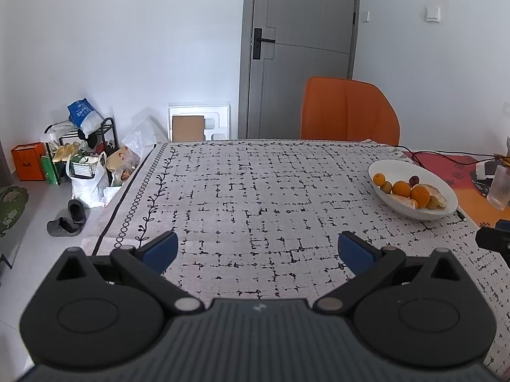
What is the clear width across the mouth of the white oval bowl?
19.3 cm.
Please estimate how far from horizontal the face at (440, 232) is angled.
0 deg.
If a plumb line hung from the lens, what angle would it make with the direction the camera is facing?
56 deg.
